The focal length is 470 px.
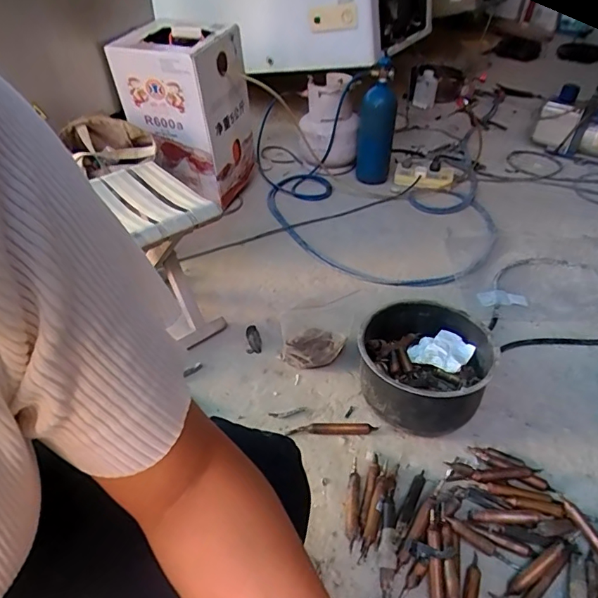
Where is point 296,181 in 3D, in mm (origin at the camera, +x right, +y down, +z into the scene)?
(-7, -359, 1435)

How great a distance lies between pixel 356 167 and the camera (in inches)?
58.16

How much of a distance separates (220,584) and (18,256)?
8.56 inches

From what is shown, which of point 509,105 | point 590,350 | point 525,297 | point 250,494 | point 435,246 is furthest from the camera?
point 509,105

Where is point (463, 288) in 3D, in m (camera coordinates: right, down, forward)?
(0.384, -0.025, 1.089)

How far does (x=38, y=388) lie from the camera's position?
7.69 inches

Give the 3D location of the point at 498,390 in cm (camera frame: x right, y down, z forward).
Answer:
(37.9, 17.3, 88.4)

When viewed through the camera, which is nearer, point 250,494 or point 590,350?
point 250,494

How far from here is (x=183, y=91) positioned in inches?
42.64

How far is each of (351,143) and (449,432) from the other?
94.9 centimetres

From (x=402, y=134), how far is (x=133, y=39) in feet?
3.019

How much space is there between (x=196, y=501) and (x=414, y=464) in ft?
1.846

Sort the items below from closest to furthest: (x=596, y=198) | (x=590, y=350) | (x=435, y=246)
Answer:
(x=590, y=350) < (x=435, y=246) < (x=596, y=198)

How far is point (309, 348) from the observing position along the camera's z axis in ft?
2.963

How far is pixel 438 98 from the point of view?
187.4 cm

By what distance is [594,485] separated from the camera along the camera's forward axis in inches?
28.97

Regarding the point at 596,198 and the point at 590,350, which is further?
the point at 596,198

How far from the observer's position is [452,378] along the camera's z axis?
830 millimetres

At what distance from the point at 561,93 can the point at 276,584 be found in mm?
1710

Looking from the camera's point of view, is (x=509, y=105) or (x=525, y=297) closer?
(x=525, y=297)

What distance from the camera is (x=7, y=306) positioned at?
16.8cm

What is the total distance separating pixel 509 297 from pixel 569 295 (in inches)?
6.07

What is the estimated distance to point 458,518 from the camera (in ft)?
2.275
